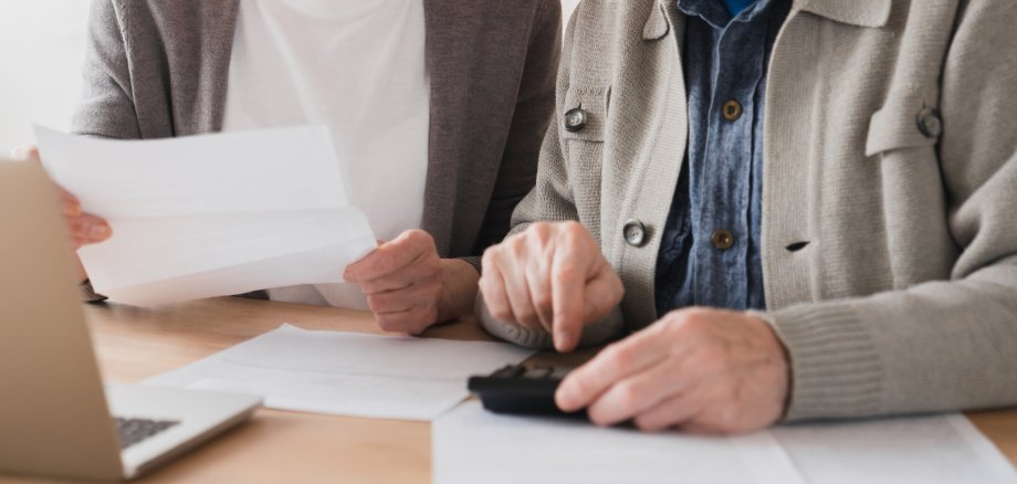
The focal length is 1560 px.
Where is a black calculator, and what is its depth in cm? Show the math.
Pixel: (521, 390)
Edge pixels: (468, 387), (585, 412)
Apparent span = sqrt((585 - 468)^2 + (412 - 387)^2) = 120 px
Physical span: about 7.7 cm
Depth = focal length * physical span / apparent span = 1560 * 7.7 / 120 = 100.1 cm
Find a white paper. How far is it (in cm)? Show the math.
Pixel: (348, 371)
Edge pixels: (146, 381), (531, 351)
Apparent span = sqrt((531 - 146)^2 + (381 - 351)^2) = 386 px
Physical span: about 28.3 cm
Depth = focal length * physical span / apparent span = 1560 * 28.3 / 386 = 114.4 cm
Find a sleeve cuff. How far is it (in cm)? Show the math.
Pixel: (829, 361)
Edge pixels: (799, 305), (857, 417)
Apparent span = sqrt((857 - 799)^2 + (417 - 305)^2) = 126 px
Physical span: about 7.9 cm
Depth = focal length * physical span / apparent span = 1560 * 7.9 / 126 = 97.8 cm
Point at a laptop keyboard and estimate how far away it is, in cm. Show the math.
Pixel: (139, 429)
Edge pixels: (119, 432), (179, 422)
Apparent span = sqrt((179 - 119)^2 + (432 - 422)^2) = 61 px
Physical span: about 3.8 cm
Depth = focal length * physical span / apparent span = 1560 * 3.8 / 61 = 97.2 cm
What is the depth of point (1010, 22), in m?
1.082
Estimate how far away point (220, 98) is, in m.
1.539
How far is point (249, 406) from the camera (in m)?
1.013
